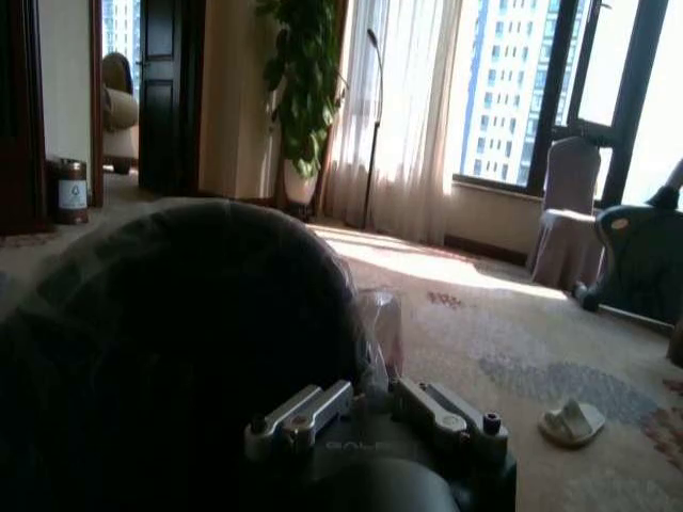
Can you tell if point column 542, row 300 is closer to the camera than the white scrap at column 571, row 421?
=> no
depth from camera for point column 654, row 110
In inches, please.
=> 108.1 in, roughly.
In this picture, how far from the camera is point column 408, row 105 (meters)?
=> It's about 3.341 m away.
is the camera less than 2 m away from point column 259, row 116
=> no
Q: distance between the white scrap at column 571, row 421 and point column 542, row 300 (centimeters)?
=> Estimated: 140.8 cm.
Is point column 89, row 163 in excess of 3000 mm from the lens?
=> no
